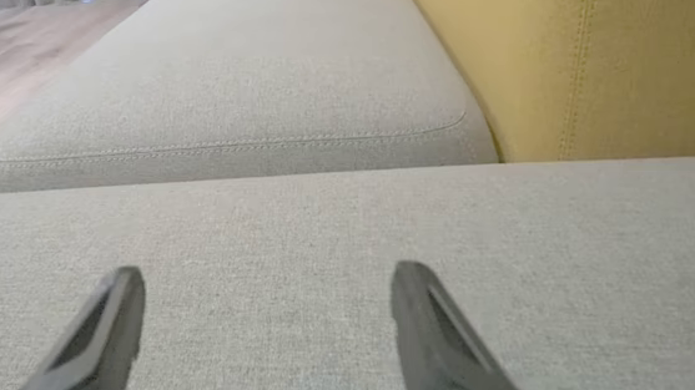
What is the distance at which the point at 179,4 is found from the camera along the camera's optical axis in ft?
3.593

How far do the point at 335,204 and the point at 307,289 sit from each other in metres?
0.094

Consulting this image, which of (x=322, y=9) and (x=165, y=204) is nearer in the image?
(x=165, y=204)

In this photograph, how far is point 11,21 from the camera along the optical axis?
3.180m

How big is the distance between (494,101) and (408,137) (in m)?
0.140

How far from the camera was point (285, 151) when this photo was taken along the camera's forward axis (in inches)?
23.40

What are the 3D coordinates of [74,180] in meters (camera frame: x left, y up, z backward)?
(0.275, 0.016, -0.592)

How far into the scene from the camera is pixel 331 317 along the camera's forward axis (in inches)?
10.60

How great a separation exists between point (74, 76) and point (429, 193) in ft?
1.846

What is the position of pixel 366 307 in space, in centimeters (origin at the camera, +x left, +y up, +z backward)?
(-0.8, -5.0, -27.4)

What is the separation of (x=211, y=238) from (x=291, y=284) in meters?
0.070

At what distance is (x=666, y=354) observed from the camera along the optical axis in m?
0.250

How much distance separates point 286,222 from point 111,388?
10.67 inches

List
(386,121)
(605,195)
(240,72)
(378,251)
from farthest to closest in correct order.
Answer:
(240,72)
(386,121)
(605,195)
(378,251)

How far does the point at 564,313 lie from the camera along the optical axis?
271 millimetres

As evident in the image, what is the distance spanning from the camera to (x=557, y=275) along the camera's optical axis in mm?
295

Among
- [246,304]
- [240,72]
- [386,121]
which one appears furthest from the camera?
[240,72]

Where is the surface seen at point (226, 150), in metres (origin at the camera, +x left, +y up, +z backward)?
(0.118, 0.044, -0.594)

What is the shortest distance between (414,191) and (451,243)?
0.240ft

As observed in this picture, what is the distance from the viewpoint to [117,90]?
0.672 meters

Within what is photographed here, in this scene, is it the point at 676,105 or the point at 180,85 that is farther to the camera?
the point at 180,85

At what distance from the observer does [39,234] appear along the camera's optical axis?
1.161 feet

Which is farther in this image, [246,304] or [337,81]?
[337,81]
